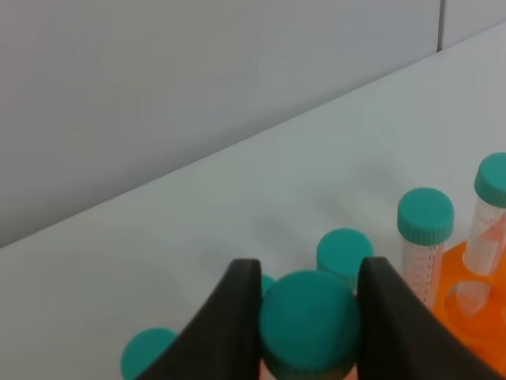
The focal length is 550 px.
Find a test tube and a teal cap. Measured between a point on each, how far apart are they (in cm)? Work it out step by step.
Test tube: pixel (424, 209), depth ≈ 19.9 cm
Teal cap: pixel (310, 325), depth ≈ 10.5 cm
Difference in the image plane ≈ 4.6 cm
Depth difference = 19.9 - 10.5 = 9.4 cm
Total distance = √(difference in the image plane² + depth difference²) = √(4.6² + 9.4²) = 10.5 cm
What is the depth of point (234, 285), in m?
0.10
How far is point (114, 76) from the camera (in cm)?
33.4
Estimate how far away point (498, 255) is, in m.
0.24
